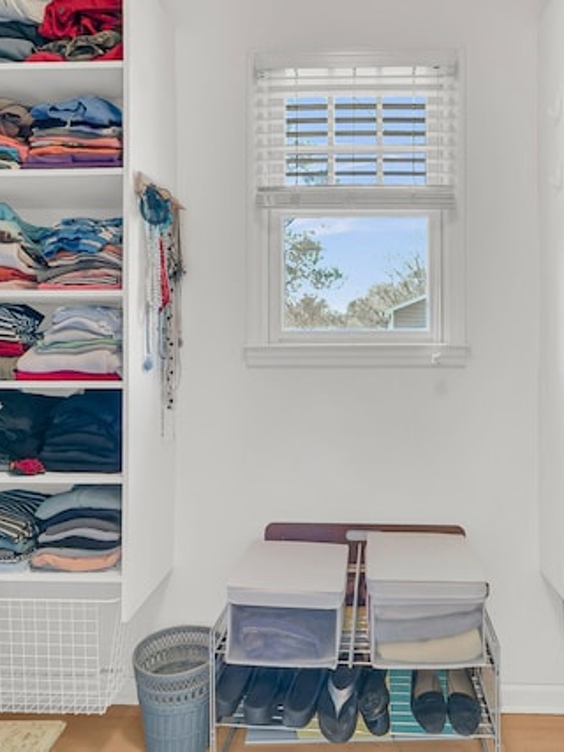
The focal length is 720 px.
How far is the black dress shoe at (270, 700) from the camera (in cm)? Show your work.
Edge pixels: (274, 669), (254, 725)
Real span across the view ≈ 17.1 cm
Span in pixels = √((274 - 254)² + (725 - 669)²) = 59 px
Depth = focal length × real span / span in pixels = 720 × 17.1 / 59 = 208.7 cm
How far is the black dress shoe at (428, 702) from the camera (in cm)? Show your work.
Edge pixels: (430, 669), (429, 734)
Real span across the view ≈ 18.2 cm
Span in pixels = √((430 - 429)² + (734 - 669)²) = 65 px
Depth = focal length × real span / span in pixels = 720 × 18.2 / 65 = 201.6 cm
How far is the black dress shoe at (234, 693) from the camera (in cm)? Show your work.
Edge pixels: (238, 665), (220, 721)
Real span across the view ≈ 16.9 cm
Span in pixels = √((238 - 220)² + (721 - 665)²) = 59 px
Depth = focal length × real span / span in pixels = 720 × 16.9 / 59 = 206.2 cm
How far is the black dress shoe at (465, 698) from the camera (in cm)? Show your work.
Edge pixels: (461, 669), (465, 736)
Real span across the view ≈ 18.9 cm
Span in pixels = √((465 - 461)² + (736 - 669)²) = 67 px
Depth = focal length × real span / span in pixels = 720 × 18.9 / 67 = 203.1 cm
